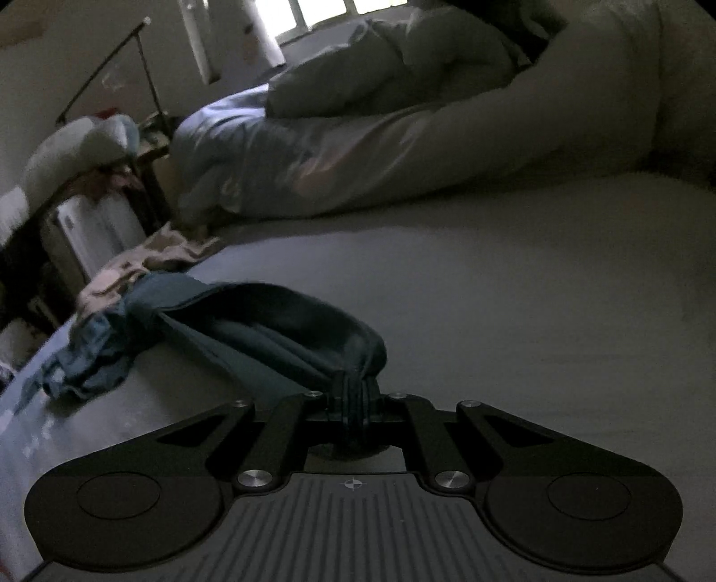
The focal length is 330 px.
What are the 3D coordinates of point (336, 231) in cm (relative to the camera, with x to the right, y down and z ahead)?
(-2.8, -11.1, 51.6)

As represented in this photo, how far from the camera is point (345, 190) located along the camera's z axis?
1.752ft

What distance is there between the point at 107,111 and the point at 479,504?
2.108m

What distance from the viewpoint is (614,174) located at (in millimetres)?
452

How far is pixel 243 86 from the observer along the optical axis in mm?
1002

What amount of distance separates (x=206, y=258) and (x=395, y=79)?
0.490 metres

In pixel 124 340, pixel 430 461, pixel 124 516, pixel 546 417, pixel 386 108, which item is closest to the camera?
pixel 124 516

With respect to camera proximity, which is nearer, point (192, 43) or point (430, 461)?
point (430, 461)

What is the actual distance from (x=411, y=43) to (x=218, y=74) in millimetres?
1078

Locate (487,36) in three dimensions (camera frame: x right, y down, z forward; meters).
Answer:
(0.220, -0.444, 0.402)

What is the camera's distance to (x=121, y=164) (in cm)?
89.6

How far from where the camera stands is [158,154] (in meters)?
1.148

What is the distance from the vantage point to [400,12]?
2.641ft

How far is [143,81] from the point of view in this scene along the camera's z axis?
3.448 feet

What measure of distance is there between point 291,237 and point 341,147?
0.172 m

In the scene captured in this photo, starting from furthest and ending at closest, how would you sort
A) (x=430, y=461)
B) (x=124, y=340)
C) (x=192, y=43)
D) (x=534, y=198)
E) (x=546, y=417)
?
(x=192, y=43) > (x=534, y=198) > (x=124, y=340) > (x=546, y=417) > (x=430, y=461)

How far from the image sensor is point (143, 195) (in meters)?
1.090

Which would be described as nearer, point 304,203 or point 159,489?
point 159,489

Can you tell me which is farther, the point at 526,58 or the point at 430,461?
the point at 526,58

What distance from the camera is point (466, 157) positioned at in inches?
18.15

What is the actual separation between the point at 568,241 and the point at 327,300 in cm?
28.7

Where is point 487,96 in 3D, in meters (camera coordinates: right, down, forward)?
(0.210, -0.327, 0.435)

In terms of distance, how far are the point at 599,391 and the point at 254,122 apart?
716 millimetres
